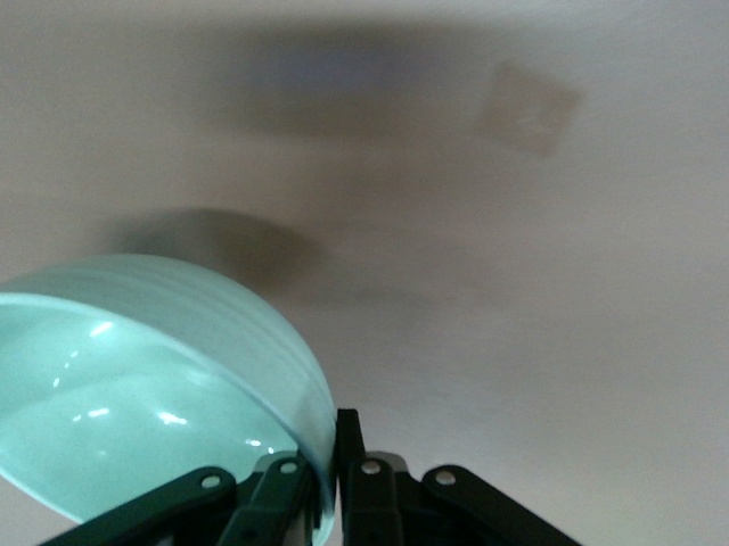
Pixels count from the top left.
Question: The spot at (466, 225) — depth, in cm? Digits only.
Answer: 16.9

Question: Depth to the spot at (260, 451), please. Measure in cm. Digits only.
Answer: 18.4

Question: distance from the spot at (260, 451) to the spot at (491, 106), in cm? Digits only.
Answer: 16.0

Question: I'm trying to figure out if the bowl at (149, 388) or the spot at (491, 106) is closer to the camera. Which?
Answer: spot at (491, 106)

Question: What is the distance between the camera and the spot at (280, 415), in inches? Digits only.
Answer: 4.4

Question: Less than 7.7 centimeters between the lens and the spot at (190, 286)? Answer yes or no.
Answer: No.

